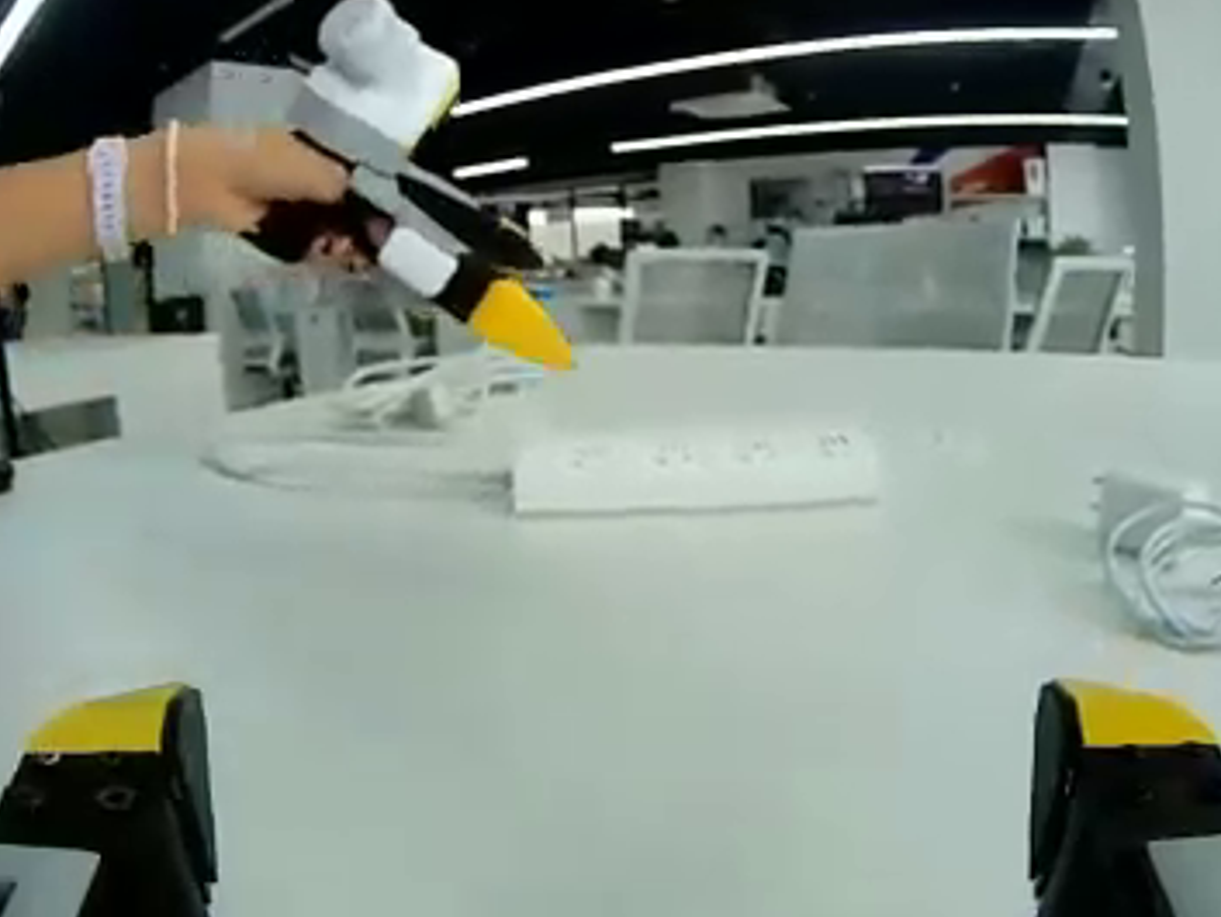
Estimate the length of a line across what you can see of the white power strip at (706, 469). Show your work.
True size ≈ 20.5 cm
Opposite edges: (512, 477), (875, 463)
Size in the image = sqrt((875 - 512)^2 + (477 - 463)^2) = 363 px
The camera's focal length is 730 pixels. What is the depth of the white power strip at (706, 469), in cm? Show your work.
Depth = focal length * true size / size in the image = 730 * 20.5 / 363 = 41.2 cm
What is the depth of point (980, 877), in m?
0.124
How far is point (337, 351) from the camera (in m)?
3.717
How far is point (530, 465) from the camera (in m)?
0.406
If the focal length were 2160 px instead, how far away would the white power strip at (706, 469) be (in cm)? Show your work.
Depth = focal length * true size / size in the image = 2160 * 20.5 / 363 = 122.0 cm
